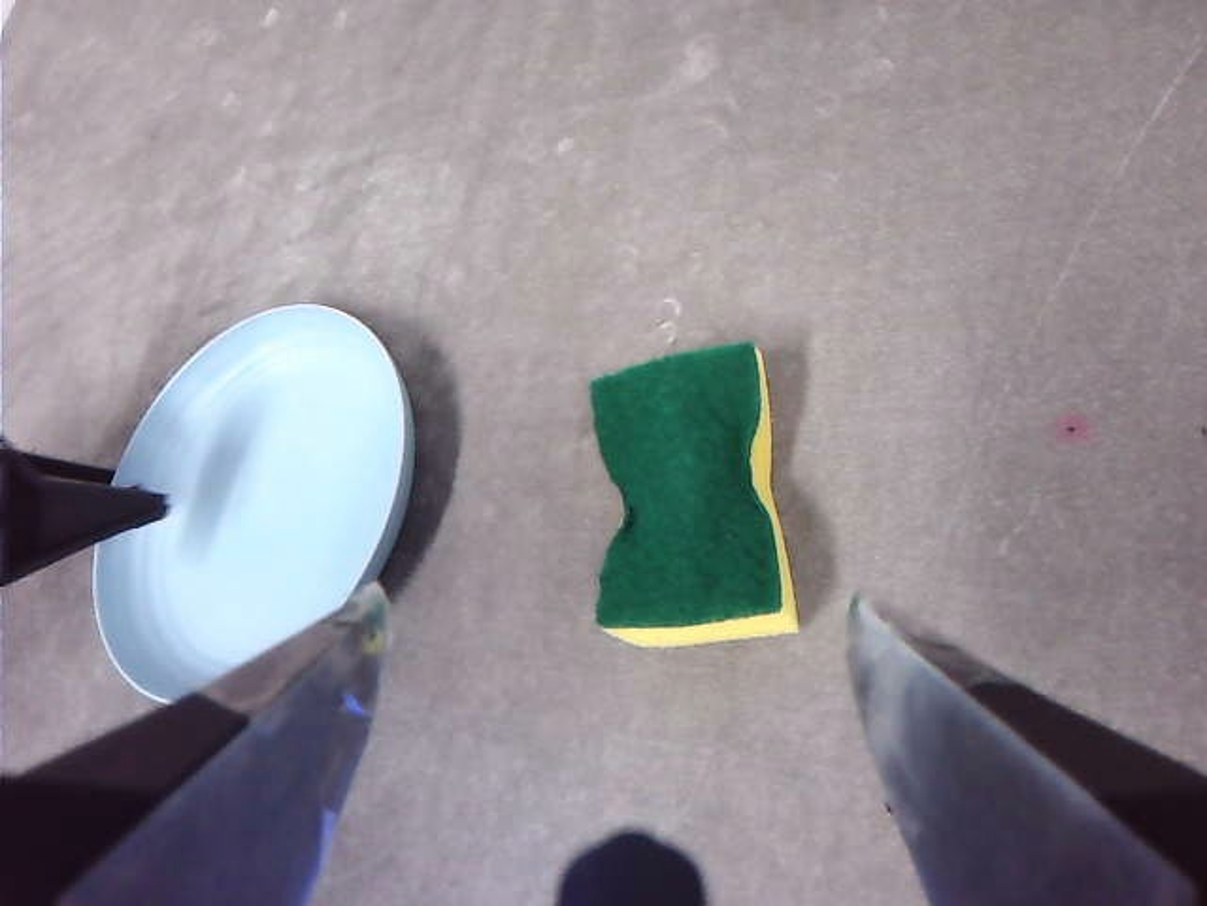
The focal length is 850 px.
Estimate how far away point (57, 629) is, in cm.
48.1
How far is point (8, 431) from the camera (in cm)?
57.7
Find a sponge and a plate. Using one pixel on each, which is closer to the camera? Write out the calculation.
Sponge: at (693, 491), depth ~ 29.6 cm
Plate: at (255, 499), depth ~ 43.9 cm
Comparison: 29.6 < 43.9
Answer: sponge
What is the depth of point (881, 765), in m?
0.119
